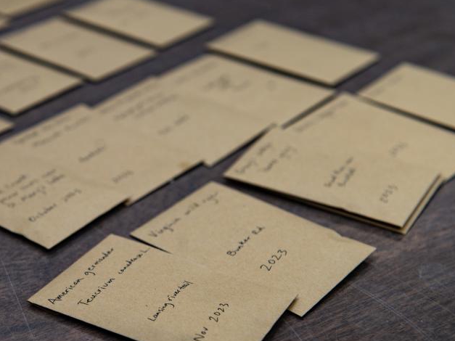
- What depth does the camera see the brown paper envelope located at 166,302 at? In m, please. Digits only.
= 0.528
